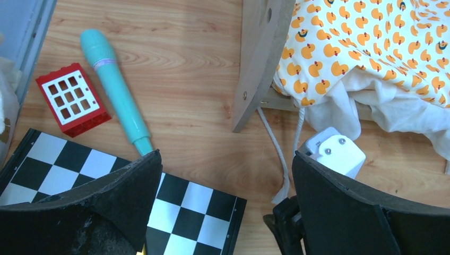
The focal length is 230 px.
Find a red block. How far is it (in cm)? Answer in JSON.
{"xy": [77, 107], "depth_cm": 33.5}
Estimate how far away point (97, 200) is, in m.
0.076
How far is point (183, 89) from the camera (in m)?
0.407
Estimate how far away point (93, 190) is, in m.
0.082
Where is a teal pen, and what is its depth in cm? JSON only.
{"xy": [97, 49], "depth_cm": 35.7}
